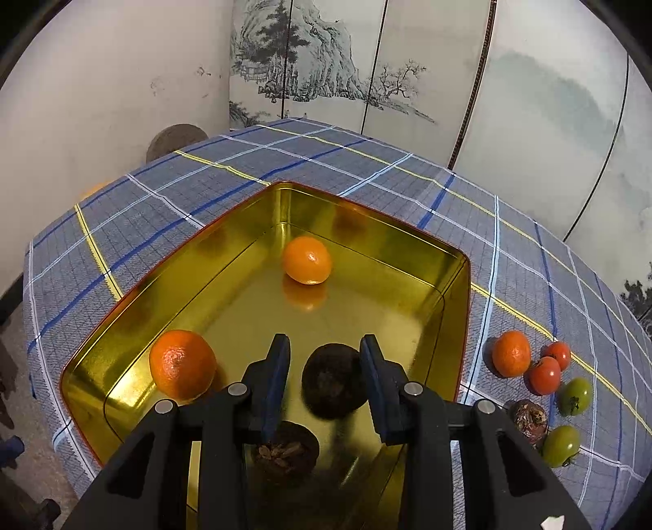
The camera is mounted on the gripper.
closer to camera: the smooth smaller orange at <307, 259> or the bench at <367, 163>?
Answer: The smooth smaller orange is in front.
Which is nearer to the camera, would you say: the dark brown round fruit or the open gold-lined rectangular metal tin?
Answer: The dark brown round fruit.
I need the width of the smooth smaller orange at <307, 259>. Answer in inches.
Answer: Around 1.5 inches across.
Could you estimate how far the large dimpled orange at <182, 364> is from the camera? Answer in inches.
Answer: It's about 4.3 inches away.
